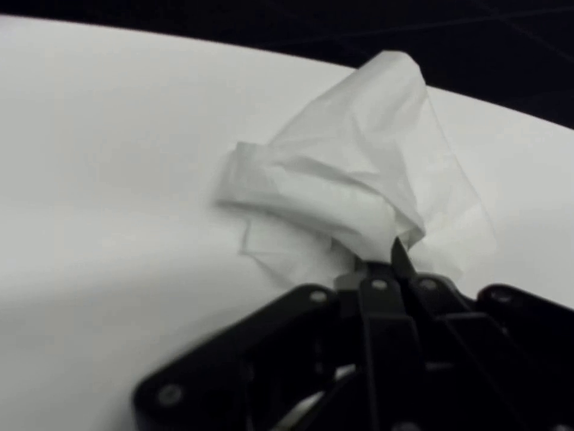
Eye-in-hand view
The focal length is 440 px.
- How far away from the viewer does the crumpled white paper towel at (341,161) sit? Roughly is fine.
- Approximately 6 inches.
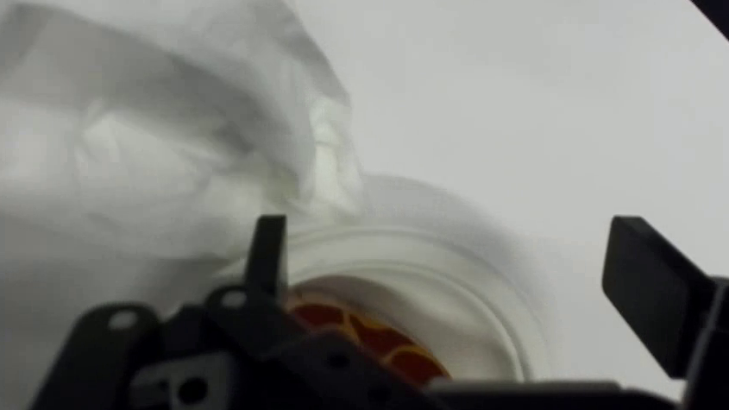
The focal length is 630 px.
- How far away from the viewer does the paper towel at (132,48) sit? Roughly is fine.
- Approximately 6 inches.
